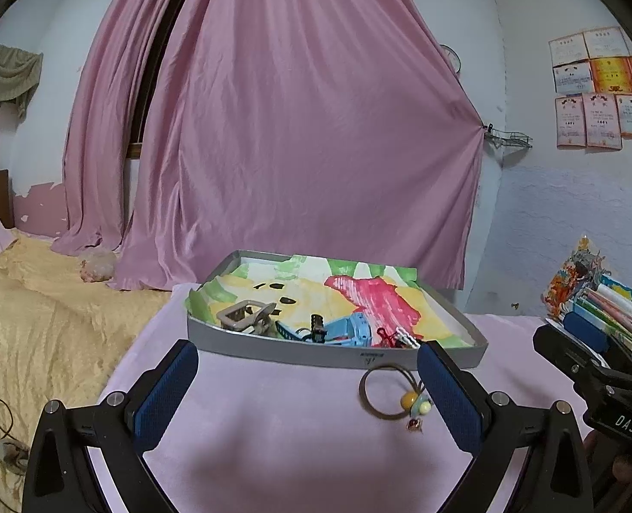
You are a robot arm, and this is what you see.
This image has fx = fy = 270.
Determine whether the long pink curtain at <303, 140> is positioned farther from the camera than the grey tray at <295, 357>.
yep
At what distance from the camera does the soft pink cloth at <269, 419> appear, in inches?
6.8 inches
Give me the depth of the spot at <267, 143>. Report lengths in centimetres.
97.6 centimetres
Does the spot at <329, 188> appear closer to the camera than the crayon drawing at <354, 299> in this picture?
nope
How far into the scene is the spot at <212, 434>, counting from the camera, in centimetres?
14.5 centimetres
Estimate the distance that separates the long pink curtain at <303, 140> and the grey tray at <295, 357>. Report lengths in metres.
0.953 metres
